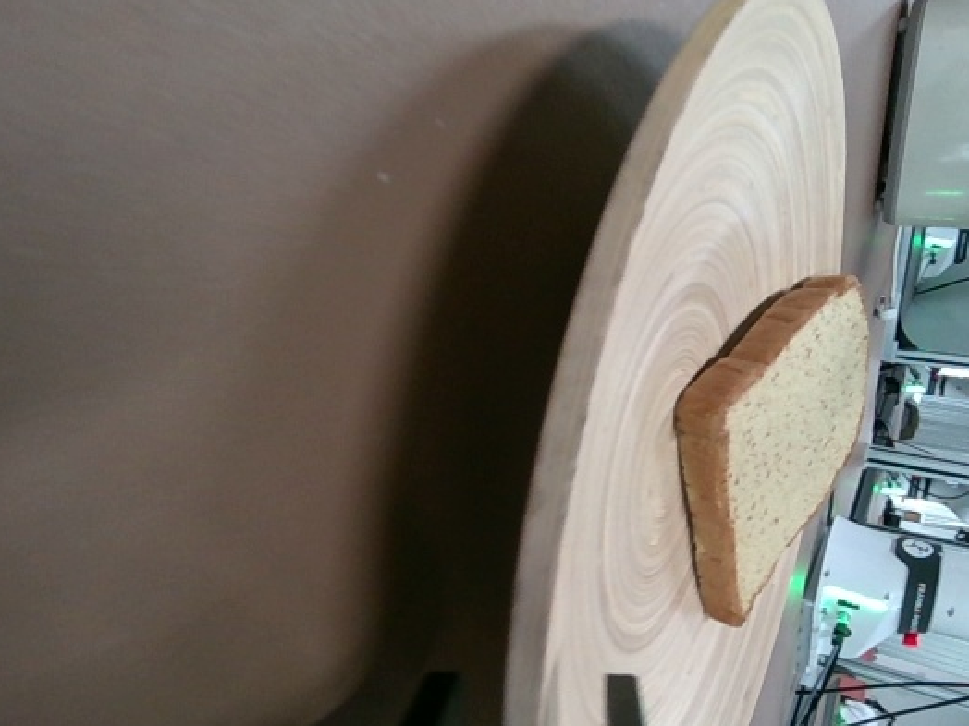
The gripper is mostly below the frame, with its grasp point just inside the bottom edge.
In 3D, how far are the fingertips from the stiff wooden plate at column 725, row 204? (in mm) Leave out the unit.
168
what's the in-plane offset to the bread from the tool tip's line
(in mm)
83 right / 61 up
What's the approach-axis offset to the bread from the fingertips? (in mm) Leave out the unit.
119
